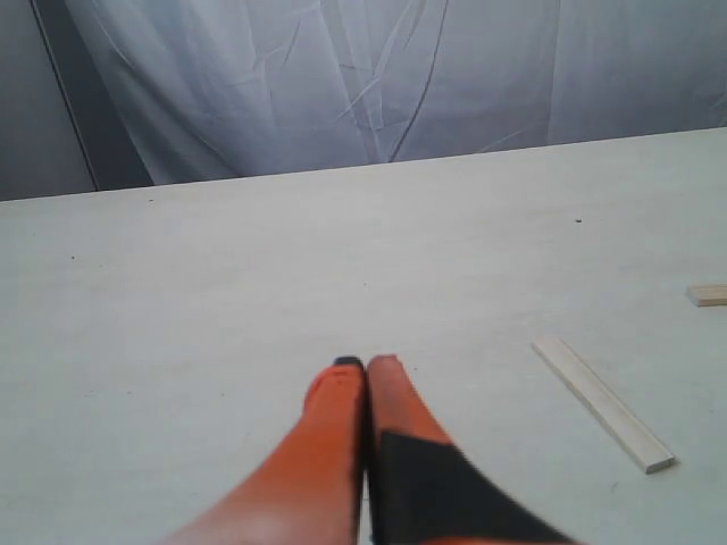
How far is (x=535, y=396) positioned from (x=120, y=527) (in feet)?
0.815

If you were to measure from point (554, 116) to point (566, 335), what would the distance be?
514 mm

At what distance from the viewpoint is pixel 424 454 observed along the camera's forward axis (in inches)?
3.11

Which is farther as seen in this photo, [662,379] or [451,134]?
[451,134]

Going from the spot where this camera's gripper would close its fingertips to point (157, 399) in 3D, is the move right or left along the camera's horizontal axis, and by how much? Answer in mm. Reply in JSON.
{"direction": "left", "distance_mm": 138}

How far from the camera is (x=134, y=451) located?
1.116 feet

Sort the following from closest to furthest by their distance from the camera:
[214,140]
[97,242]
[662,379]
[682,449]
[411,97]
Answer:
[682,449] < [662,379] < [97,242] < [411,97] < [214,140]

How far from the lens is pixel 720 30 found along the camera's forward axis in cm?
76.7

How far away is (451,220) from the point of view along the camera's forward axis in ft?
1.838

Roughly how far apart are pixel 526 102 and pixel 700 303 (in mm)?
463

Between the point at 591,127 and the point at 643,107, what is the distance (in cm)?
7.6

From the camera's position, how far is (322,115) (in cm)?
80.4

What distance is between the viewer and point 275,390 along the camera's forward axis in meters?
0.374

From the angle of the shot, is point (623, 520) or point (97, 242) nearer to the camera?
point (623, 520)

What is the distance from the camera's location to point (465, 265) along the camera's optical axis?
489 millimetres

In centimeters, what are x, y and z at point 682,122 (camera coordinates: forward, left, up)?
(84.2, -47.7, 18.7)

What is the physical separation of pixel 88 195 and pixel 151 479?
455 mm

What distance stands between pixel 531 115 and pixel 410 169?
254mm

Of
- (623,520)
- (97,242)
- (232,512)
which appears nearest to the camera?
(232,512)

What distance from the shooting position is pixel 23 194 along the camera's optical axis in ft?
2.971

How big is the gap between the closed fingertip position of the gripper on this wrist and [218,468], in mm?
241

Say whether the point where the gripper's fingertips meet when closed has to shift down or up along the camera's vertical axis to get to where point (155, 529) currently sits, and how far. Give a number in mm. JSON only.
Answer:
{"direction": "down", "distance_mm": 116}

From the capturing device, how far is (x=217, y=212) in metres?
0.612

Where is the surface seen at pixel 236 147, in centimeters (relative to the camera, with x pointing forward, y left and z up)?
(86.4, 19.3, 15.5)

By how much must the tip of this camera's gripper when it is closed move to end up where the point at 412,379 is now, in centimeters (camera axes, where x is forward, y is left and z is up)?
(25.4, -3.3, -5.7)

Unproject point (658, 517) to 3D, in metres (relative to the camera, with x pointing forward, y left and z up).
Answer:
(0.281, -0.148, -0.134)

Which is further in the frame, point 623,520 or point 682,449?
point 682,449
